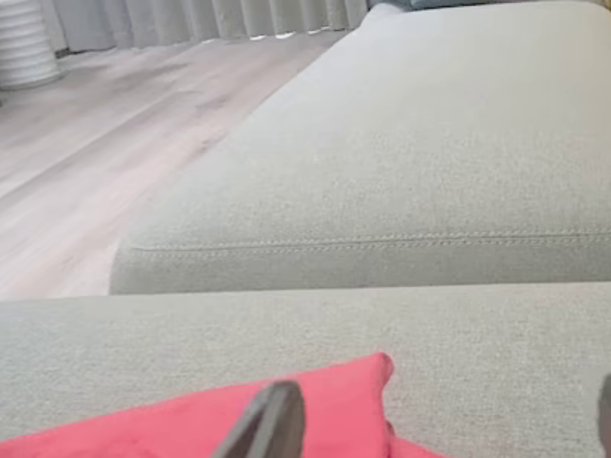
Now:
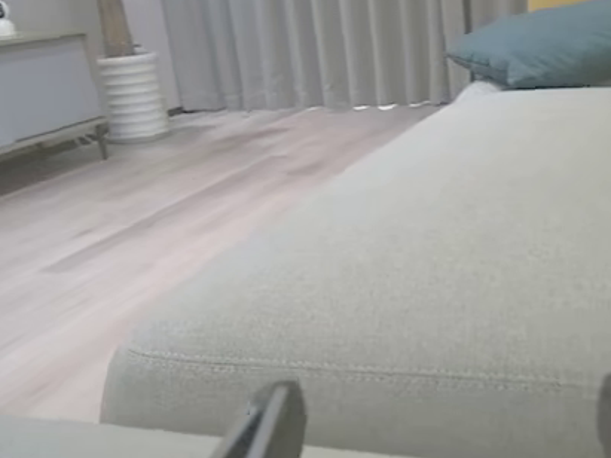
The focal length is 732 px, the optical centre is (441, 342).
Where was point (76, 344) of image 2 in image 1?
[23, 283]
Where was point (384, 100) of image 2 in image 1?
[281, 29]
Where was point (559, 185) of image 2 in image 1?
[471, 90]
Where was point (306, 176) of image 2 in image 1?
[216, 110]
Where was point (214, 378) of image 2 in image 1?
[212, 260]
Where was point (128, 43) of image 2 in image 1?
out of view
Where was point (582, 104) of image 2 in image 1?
[481, 21]
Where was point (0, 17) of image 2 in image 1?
out of view
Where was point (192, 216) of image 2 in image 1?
[108, 157]
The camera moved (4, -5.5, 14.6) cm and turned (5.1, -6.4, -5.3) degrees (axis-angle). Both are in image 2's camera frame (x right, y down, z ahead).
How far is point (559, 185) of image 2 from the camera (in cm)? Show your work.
Match in image 1: (471, 90)
Lens distortion: small
Corrected for the turn = (471, 90) rotated by (-5.1, 6.4, 5.3) degrees = (572, 166)
Parallax in y = 166 − 185 = -19 px
Pixels from centre = 166 − 342 = -176 px
Depth = (focal length × move down − pixels from centre × move ahead) / parallax = (732 × (-5.5) − (-176) × 14.6) / (-19) = (-4026 − (-2569.6)) / (-19) = -1456.4 / (-19) = 76.7 cm
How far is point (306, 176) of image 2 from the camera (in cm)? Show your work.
Match in image 1: (216, 110)
Lens distortion: small
Corrected for the turn = (216, 110) rotated by (-5.1, 6.4, 5.3) degrees = (325, 170)
Parallax in x = 325 − 306 = 19 px
Pixels from centre = 325 − 441 = -116 px
Depth = (focal length × move right − pixels from centre × move ahead) / parallax = (732 × 4 − (-116) × 14.6) / 19 = (2928 − (-1693.6)) / 19 = 4621.6 / 19 = 243.2 cm
